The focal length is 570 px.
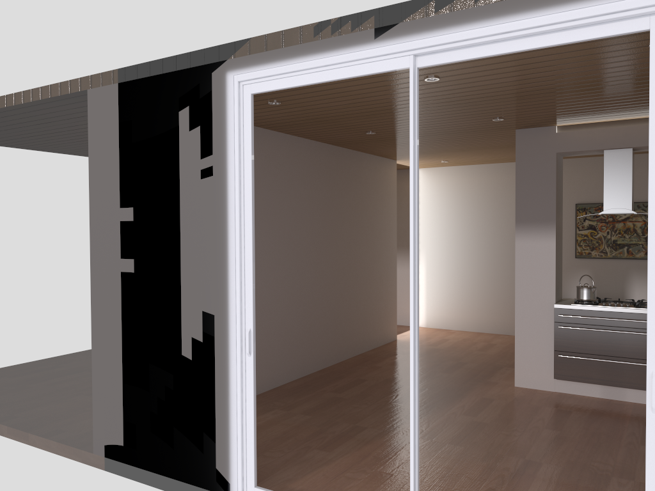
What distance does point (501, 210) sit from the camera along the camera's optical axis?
29.3 feet

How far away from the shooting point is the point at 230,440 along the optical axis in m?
3.52

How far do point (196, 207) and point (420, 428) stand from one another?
8.68 feet

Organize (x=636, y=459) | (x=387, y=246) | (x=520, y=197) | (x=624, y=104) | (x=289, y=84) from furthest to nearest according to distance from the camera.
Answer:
(x=387, y=246) > (x=520, y=197) > (x=624, y=104) > (x=636, y=459) > (x=289, y=84)

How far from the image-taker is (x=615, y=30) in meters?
2.40

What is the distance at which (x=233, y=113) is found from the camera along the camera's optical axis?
3435 millimetres

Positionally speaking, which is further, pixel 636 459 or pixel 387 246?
pixel 387 246

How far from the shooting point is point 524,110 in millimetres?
4962

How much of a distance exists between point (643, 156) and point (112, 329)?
7278 mm

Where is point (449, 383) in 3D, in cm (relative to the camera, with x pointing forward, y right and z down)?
(610, 131, 149)

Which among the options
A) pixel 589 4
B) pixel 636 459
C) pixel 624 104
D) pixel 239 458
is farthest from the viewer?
pixel 624 104

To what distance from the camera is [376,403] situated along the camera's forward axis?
17.8ft

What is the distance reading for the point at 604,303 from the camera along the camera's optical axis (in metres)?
5.50

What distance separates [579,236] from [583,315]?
3.12 meters

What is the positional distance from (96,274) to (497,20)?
10.4 ft

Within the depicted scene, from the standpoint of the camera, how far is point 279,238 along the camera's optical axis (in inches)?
237

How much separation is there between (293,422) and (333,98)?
2743mm

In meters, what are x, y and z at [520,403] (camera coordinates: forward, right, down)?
(5.41, 1.84, 1.51)

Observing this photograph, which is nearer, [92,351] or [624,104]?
[92,351]

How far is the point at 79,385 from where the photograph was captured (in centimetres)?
610

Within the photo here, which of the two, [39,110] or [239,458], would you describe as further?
[39,110]

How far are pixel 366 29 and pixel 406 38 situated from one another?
0.24 m

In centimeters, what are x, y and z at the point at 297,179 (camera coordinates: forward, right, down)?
(630, -33, -73)
